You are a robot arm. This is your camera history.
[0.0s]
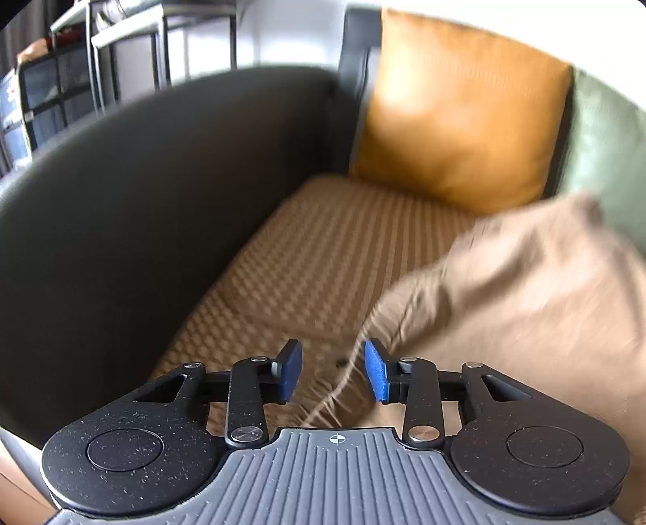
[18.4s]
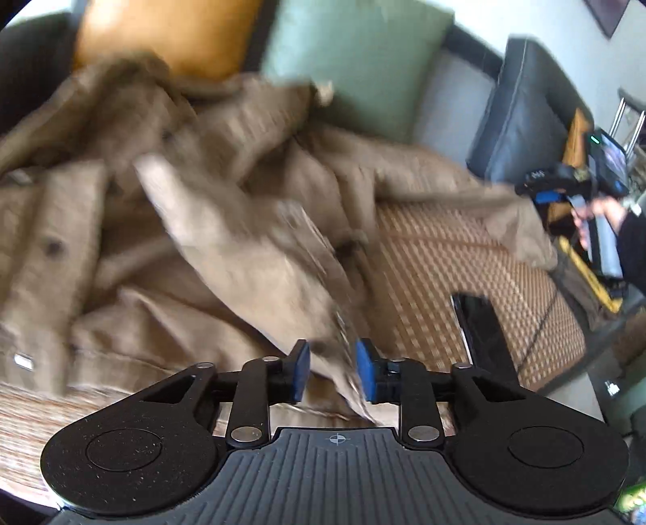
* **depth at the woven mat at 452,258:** 44.8 centimetres.
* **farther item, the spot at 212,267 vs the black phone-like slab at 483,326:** The black phone-like slab at 483,326.
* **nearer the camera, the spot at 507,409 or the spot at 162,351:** The spot at 507,409.
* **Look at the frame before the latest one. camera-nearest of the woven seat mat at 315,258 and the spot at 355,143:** The woven seat mat at 315,258.
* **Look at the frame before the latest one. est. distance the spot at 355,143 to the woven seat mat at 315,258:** 34.9 centimetres.
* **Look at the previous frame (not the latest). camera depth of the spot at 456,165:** 50.3 centimetres.
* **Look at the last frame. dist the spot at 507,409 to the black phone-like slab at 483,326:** 33.0 centimetres.
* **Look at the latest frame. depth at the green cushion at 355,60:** 47.9 centimetres.
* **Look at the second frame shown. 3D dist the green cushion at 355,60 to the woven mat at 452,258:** 43.0 centimetres.
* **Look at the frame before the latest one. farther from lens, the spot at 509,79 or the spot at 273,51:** The spot at 273,51.
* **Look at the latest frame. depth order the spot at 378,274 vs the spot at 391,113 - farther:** The spot at 391,113.
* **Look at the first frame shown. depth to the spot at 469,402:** 7.5 centimetres.
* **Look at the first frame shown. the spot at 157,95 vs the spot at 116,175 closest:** The spot at 116,175.
